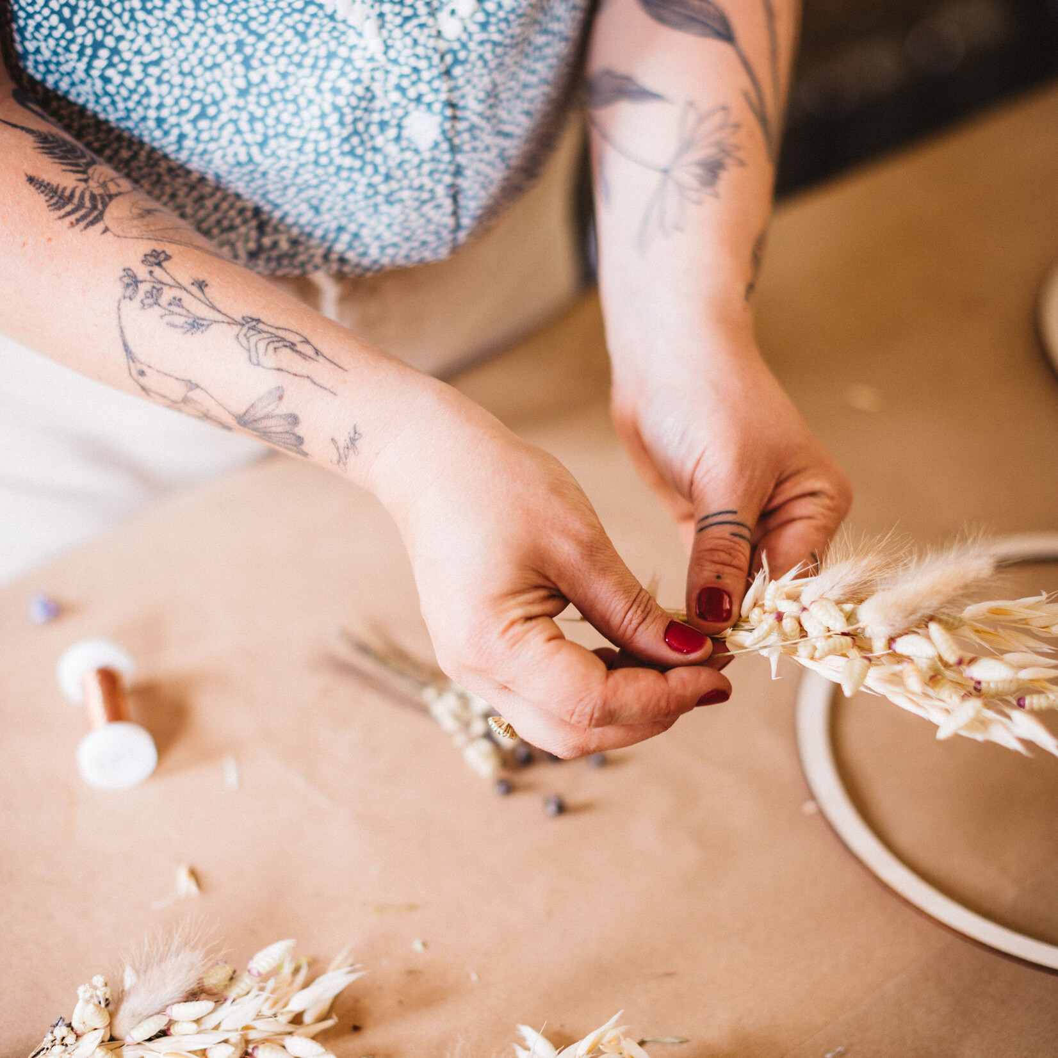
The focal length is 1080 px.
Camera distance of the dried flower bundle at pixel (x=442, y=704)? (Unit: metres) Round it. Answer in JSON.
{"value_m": 0.44}
